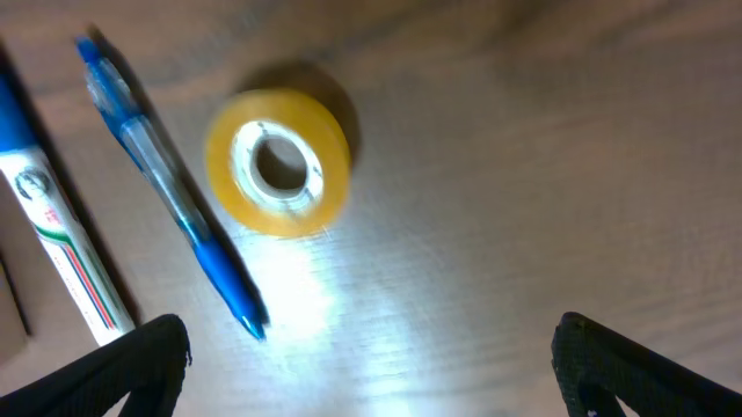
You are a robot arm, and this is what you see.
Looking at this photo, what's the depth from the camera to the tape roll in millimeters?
135 mm
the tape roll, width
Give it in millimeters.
54 mm
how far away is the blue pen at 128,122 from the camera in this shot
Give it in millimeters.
145 mm
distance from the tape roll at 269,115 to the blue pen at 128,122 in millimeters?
59 mm
